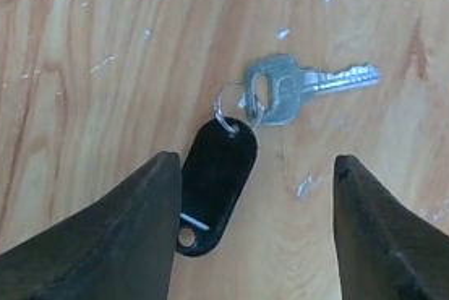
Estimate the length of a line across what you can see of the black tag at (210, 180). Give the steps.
Real size: about 4.8 cm
Edges: (180, 251), (237, 121)
Apparent size = sqrt((237 - 180)^2 + (251 - 121)^2) = 142 px
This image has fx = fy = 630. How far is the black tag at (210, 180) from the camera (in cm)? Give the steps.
Distance from the camera = focal length * real size / apparent size = 630 * 4.8 / 142 = 21.3 cm
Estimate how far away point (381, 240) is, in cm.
9.3
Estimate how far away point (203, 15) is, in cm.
20.6
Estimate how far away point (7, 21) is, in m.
0.184
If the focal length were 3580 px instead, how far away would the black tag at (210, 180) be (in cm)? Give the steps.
Distance from the camera = focal length * real size / apparent size = 3580 * 4.8 / 142 = 121.0 cm
